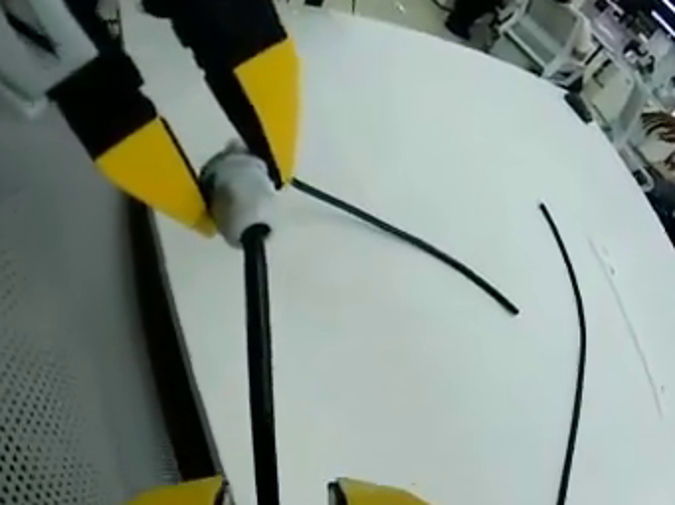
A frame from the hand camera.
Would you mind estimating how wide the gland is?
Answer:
2.1 centimetres
